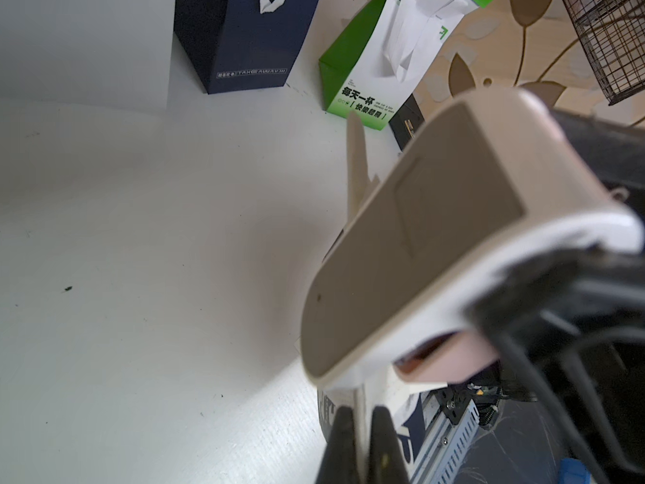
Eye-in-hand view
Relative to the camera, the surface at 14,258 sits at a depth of 294 mm.
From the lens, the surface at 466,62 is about 656 mm away.
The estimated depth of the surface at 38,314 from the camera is 292 mm.
